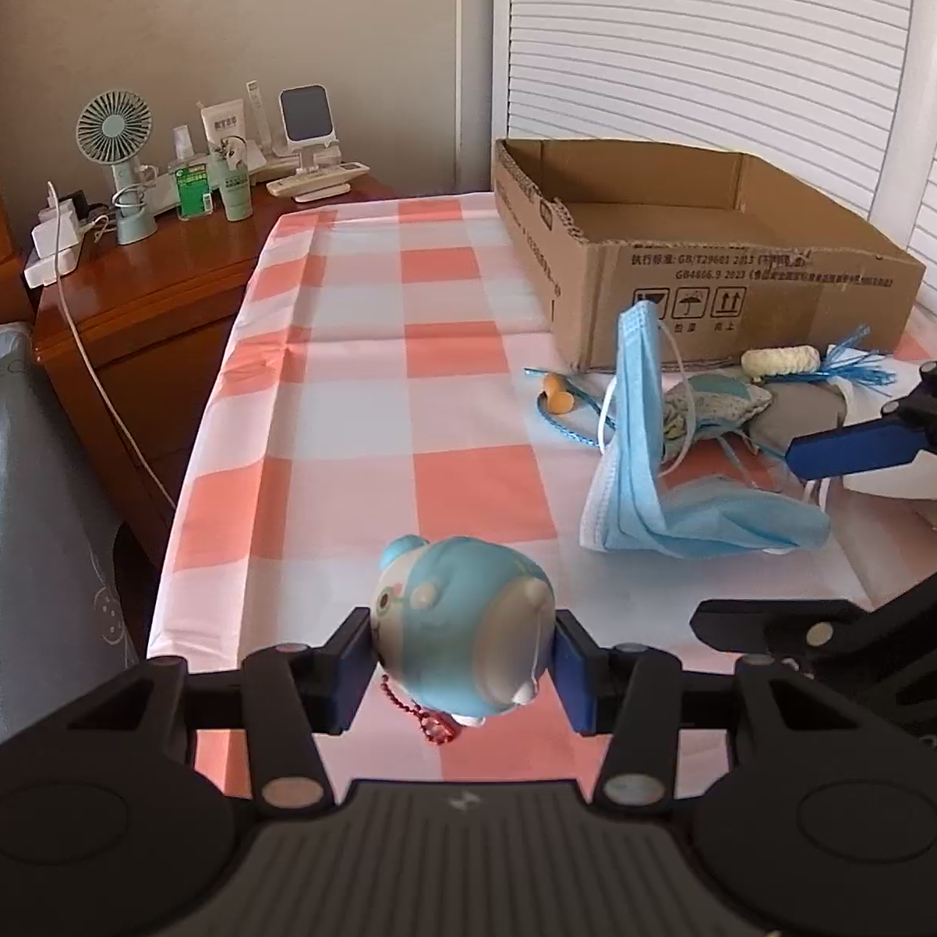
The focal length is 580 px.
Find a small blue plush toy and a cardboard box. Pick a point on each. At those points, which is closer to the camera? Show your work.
Small blue plush toy: pixel (463, 613), depth ≈ 12.3 cm
Cardboard box: pixel (744, 257), depth ≈ 25.6 cm
Comparison: 12.3 < 25.6
Answer: small blue plush toy
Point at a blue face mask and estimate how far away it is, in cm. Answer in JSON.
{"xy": [705, 518], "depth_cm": 18.5}
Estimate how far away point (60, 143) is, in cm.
61.0
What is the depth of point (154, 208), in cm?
66.0
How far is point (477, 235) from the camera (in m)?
0.434
